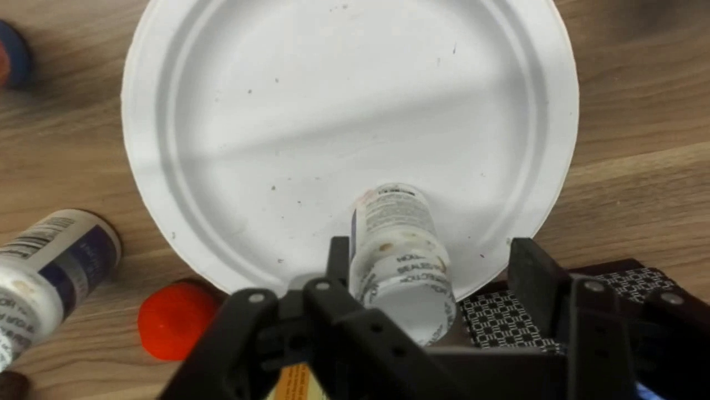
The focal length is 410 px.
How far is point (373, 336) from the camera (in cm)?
9.1
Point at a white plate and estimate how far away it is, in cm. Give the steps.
Pixel: (307, 100)
Edges: (126, 149), (573, 149)
Size in the image = 573 - 126 = 447 px
Physical size ≈ 22.1 cm
Distance from the camera = focal length · physical size / size in the image = 410 · 22.1 / 447 = 20.3 cm
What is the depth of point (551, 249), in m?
0.249
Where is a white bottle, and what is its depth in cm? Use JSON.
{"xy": [57, 259], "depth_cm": 19.8}
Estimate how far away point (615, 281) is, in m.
0.231
